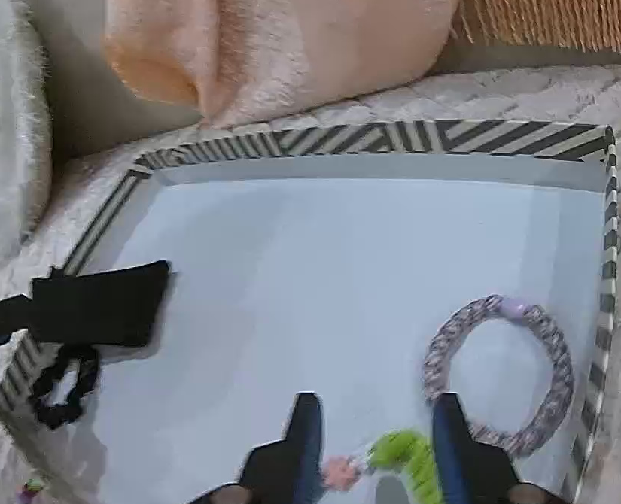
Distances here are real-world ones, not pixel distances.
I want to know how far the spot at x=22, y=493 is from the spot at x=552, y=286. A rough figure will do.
The segment joining the spot at x=22, y=493 and the spot at x=552, y=286 has a length of 333 mm.
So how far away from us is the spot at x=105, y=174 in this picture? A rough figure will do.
From the look of it, the spot at x=105, y=174 is 512 mm from the camera.
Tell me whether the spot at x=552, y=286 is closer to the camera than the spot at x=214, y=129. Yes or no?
yes
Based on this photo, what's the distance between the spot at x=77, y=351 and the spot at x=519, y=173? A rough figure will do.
distance from the spot at x=77, y=351 to the spot at x=519, y=173 is roughly 289 mm
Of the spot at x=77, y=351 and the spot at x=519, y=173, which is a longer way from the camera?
Comparing how far the spot at x=77, y=351 and the spot at x=519, y=173 are from the camera, the farther is the spot at x=77, y=351.
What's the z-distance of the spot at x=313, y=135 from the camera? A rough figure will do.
The spot at x=313, y=135 lies at roughly 255 mm from the camera.
